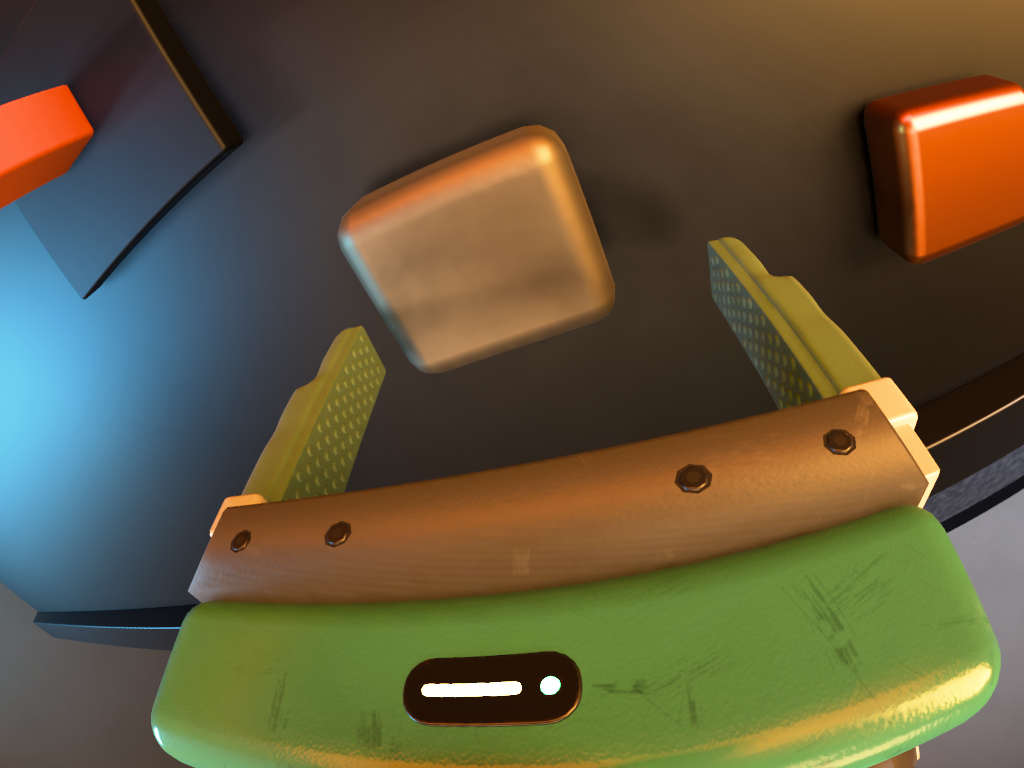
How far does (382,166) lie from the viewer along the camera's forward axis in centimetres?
15.6

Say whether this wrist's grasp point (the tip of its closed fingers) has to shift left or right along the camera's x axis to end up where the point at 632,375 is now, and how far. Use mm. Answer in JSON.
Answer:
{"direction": "right", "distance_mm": 45}

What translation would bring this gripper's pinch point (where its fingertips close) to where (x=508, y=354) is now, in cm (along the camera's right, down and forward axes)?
(-0.9, 1.1, 5.5)

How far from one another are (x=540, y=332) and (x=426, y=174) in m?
0.06

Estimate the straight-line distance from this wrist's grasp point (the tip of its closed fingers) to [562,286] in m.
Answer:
0.01

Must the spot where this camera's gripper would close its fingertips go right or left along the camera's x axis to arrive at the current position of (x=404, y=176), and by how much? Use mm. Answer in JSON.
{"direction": "left", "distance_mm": 42}

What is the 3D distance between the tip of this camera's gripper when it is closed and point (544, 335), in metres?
0.01

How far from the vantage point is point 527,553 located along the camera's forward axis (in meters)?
0.06

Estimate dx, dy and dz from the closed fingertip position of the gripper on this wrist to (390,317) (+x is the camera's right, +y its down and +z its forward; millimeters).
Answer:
(-47, 1, 8)

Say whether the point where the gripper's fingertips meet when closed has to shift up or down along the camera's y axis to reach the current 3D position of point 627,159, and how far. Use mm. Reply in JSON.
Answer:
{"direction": "up", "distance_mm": 53}

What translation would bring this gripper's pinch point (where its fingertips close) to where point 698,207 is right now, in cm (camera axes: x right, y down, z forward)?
(6.1, -4.1, 1.2)

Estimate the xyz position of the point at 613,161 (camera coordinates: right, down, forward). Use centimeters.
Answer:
(3.5, -7.6, 15.4)

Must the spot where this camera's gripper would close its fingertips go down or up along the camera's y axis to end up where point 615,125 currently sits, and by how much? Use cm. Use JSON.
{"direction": "up", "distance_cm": 6.3}

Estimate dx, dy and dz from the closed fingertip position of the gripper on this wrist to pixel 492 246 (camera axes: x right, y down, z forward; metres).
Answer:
(-0.013, -0.017, -0.009)

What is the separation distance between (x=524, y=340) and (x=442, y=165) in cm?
6.3

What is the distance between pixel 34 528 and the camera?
0.36 meters

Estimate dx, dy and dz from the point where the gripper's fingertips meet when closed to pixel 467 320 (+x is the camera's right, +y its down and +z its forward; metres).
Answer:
(-0.022, 0.003, 0.008)

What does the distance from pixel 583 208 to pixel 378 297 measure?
71mm

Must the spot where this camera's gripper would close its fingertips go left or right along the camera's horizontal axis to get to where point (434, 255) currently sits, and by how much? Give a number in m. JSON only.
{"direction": "left", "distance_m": 0.031}

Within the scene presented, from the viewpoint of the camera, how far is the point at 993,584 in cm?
155.2
